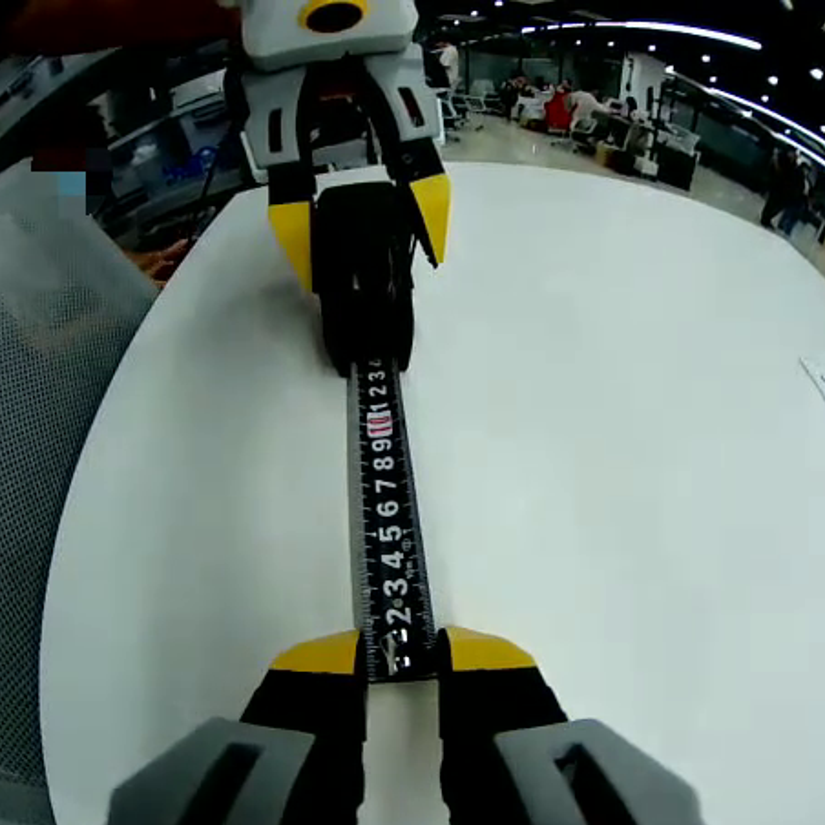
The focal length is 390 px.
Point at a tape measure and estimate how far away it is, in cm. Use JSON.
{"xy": [396, 628], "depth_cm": 11.6}
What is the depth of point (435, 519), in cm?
15.2
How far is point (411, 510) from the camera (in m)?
0.14
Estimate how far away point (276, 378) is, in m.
0.20
